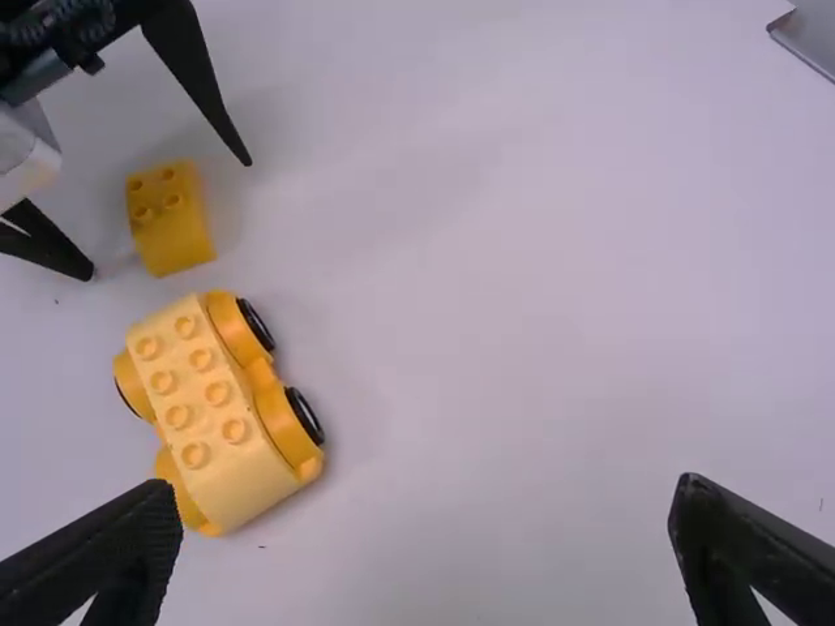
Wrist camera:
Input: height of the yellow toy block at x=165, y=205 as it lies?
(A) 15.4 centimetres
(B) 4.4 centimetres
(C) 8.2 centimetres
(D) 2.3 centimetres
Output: (D)
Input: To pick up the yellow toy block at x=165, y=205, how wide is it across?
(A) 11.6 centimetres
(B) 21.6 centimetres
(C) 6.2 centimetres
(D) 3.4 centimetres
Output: (D)
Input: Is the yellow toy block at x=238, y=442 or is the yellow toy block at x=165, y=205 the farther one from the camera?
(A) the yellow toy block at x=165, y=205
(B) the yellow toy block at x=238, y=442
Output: (A)
